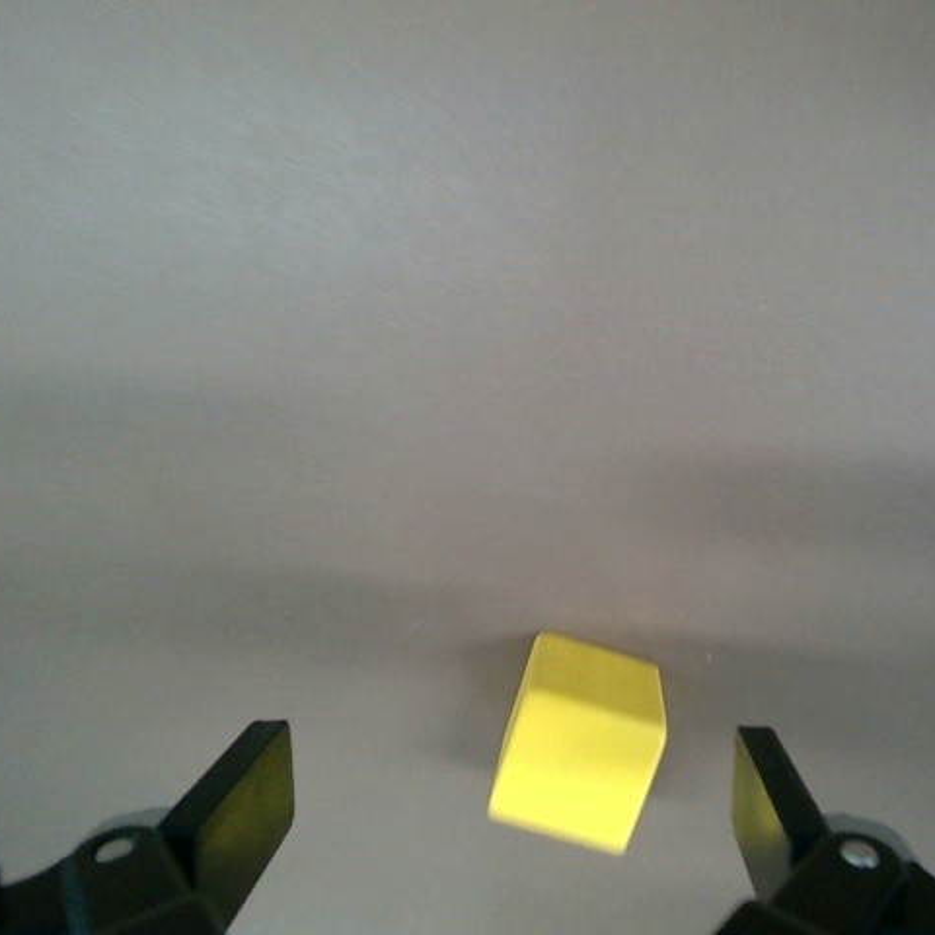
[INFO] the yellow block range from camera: 24.8 cm
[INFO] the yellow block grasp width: 5.0 cm
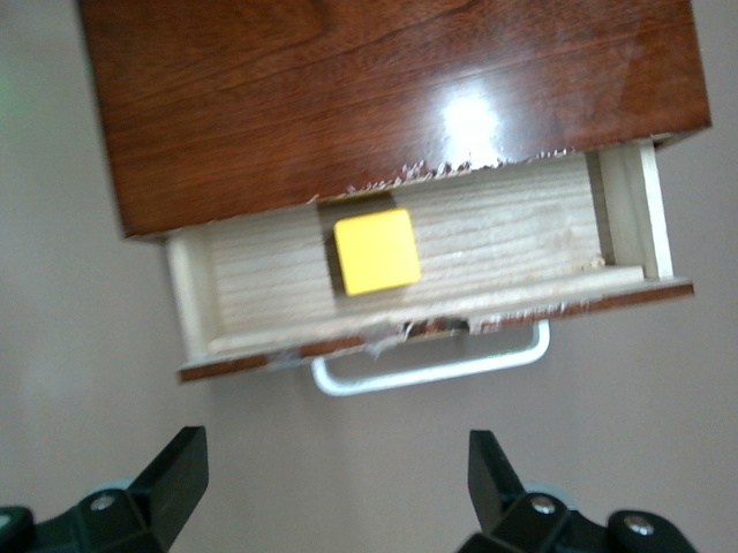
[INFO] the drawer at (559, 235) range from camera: 33.8 cm
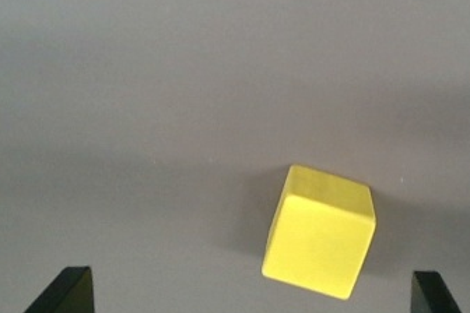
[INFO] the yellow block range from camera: 28.1 cm
